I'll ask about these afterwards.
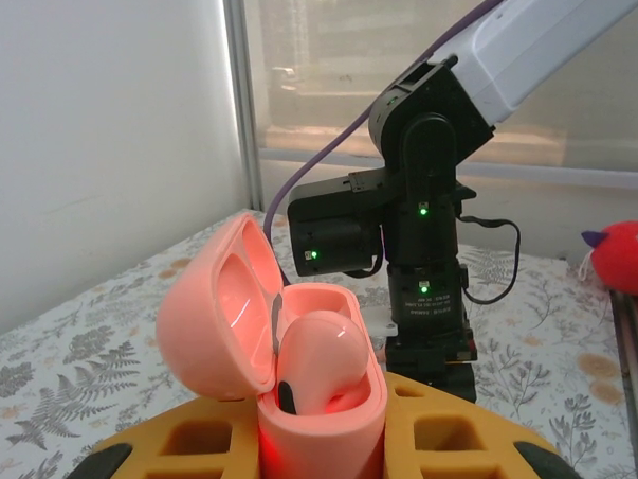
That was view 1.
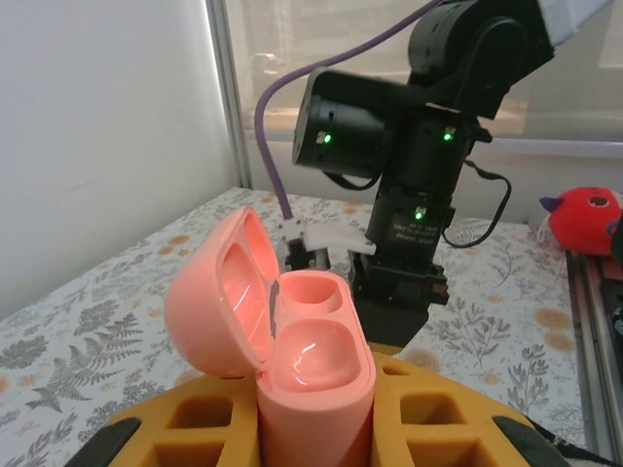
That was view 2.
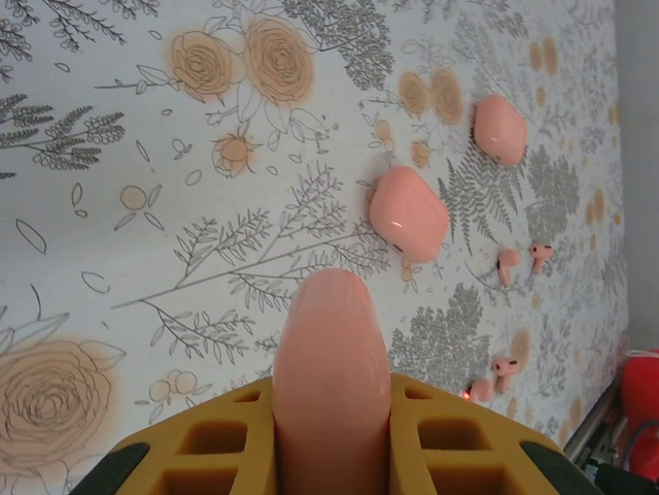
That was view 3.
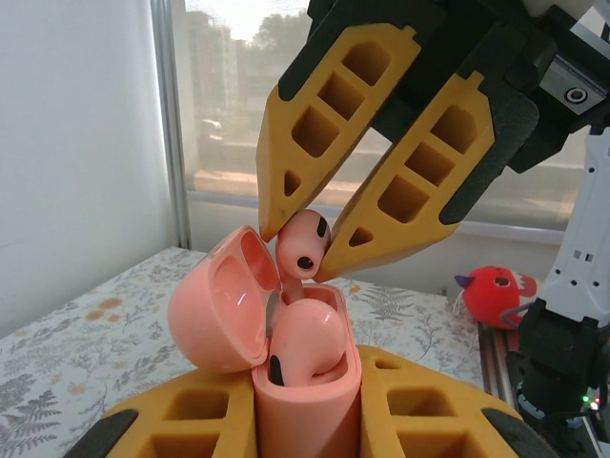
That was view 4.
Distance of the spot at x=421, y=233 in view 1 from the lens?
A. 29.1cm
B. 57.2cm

A. 29.1cm

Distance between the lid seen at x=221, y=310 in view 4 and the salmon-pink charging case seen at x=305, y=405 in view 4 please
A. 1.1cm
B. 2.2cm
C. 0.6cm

B. 2.2cm

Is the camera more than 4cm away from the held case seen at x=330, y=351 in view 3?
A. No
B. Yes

B. Yes

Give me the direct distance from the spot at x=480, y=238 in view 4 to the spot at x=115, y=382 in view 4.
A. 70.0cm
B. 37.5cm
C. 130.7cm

A. 70.0cm

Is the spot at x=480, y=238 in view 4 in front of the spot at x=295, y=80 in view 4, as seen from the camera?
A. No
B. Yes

A. No

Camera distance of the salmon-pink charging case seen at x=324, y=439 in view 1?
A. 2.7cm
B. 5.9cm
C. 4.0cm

B. 5.9cm

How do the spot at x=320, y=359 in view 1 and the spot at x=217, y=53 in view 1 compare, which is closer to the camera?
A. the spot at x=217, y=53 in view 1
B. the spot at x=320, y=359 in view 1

B. the spot at x=320, y=359 in view 1

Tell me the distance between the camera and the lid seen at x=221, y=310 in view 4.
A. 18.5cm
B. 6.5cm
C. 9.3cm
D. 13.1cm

B. 6.5cm

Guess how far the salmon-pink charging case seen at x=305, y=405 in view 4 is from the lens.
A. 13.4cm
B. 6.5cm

B. 6.5cm

